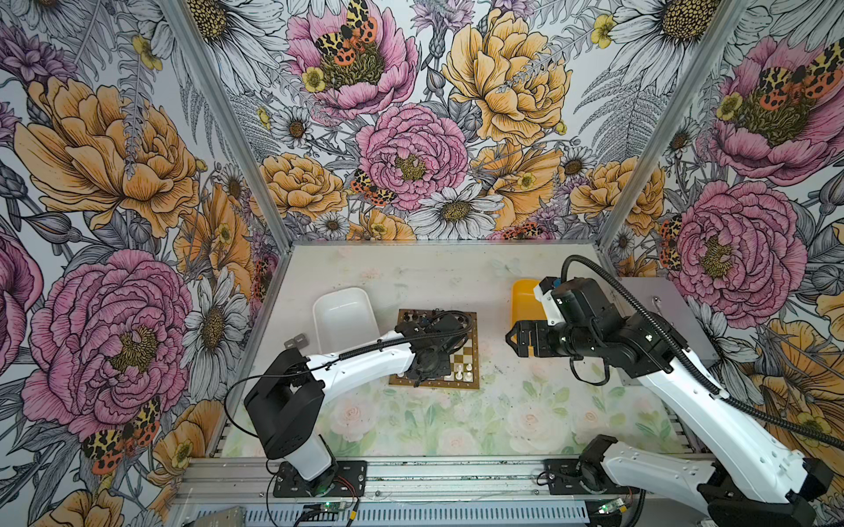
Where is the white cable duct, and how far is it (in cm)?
(554, 515), 71.3 cm
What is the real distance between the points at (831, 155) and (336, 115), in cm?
104.4
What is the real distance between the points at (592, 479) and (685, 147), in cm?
86.1
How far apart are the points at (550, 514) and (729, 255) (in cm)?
70.5
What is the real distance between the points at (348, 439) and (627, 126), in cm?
113.8
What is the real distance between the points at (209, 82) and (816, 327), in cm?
138.1
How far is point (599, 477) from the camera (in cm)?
65.5
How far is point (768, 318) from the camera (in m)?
0.677
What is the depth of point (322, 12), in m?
0.759
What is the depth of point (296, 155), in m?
1.022
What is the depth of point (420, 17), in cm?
76.9
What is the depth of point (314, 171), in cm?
106.5
